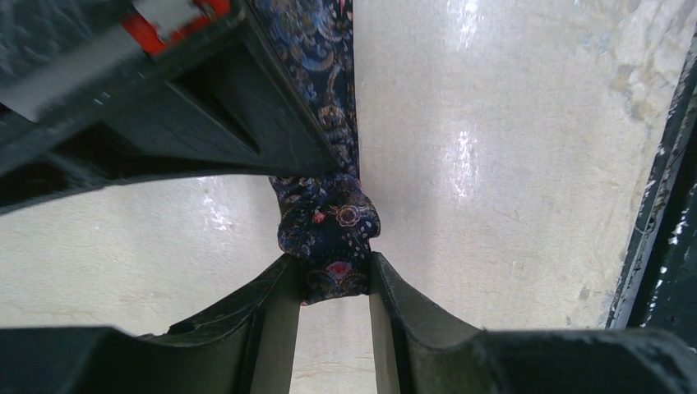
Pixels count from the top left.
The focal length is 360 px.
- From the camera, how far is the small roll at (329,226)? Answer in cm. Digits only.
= 14.1
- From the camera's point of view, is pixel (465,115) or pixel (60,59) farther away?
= pixel (465,115)
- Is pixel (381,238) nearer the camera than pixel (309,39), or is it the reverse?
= pixel (309,39)
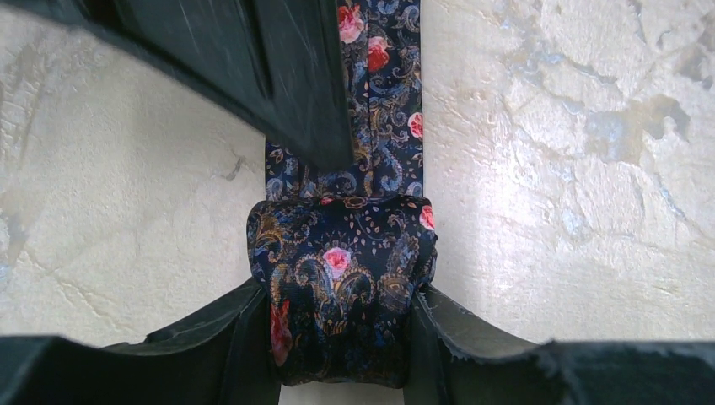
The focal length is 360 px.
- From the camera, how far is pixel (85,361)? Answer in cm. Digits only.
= 3.4
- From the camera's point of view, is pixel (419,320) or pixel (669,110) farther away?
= pixel (669,110)
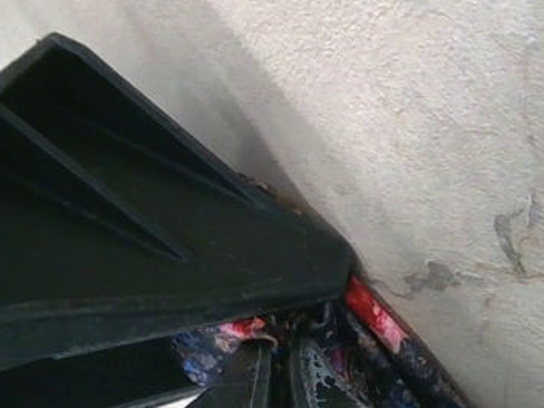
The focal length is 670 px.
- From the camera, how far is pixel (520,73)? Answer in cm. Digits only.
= 10.2
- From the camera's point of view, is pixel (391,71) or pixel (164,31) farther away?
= pixel (164,31)
